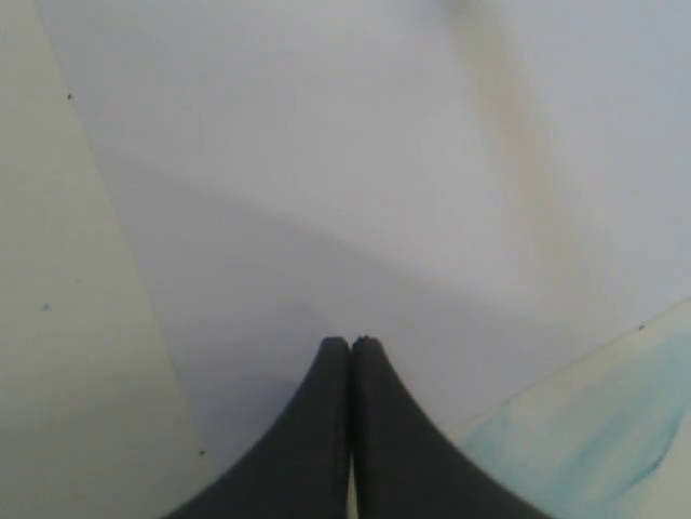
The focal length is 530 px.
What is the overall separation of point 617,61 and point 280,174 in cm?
13.1

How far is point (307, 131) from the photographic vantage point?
0.506 feet

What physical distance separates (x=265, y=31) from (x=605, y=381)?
0.466 feet

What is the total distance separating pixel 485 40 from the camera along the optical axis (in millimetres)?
181

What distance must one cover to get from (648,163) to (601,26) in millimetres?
55

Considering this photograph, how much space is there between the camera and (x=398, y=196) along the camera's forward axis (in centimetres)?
15.5

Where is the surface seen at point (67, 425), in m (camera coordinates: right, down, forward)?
(-0.061, 0.042, 0.118)

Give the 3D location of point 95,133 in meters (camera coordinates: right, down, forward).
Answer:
(-0.064, -0.027, 0.139)

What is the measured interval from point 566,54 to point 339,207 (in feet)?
0.339

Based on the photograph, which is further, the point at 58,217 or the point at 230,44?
the point at 230,44

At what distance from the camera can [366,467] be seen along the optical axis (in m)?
0.074

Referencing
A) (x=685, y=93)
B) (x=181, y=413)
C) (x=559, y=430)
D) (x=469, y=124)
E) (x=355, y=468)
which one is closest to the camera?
(x=355, y=468)

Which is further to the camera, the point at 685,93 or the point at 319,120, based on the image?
the point at 685,93

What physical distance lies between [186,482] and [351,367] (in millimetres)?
51

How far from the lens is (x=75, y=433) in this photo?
0.386ft

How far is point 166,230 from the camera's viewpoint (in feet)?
0.446

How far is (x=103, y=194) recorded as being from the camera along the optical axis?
135mm

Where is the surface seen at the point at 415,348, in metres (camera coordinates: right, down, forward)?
(0.019, 0.030, 0.142)

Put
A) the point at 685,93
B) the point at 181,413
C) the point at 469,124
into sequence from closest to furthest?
the point at 181,413, the point at 469,124, the point at 685,93

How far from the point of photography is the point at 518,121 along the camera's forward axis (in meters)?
0.173

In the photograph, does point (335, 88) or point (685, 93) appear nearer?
point (335, 88)

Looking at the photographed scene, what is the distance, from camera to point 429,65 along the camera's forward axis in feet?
0.564

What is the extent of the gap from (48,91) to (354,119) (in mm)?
82
